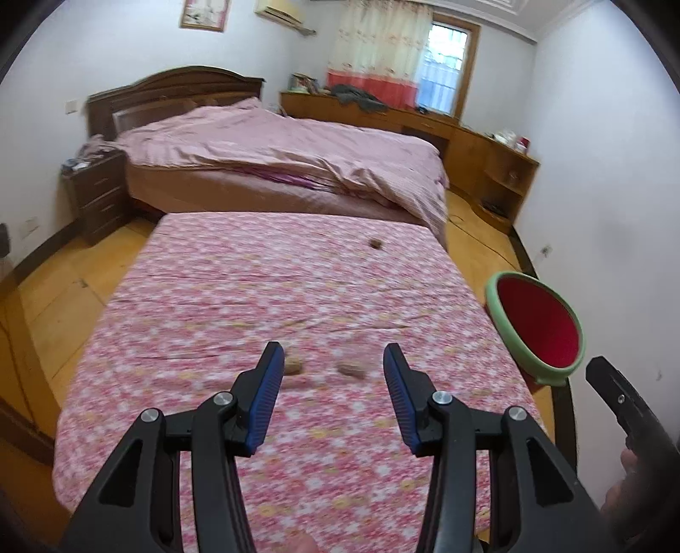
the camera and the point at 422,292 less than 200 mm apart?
no
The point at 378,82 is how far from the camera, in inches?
Estimated at 102.4 in.
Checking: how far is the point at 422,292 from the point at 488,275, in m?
Approximately 1.448 m.
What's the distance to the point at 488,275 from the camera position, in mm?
Roughly 1523 mm from the viewpoint.
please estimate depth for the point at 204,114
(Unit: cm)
163.1 cm or so.
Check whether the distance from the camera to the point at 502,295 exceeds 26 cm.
yes
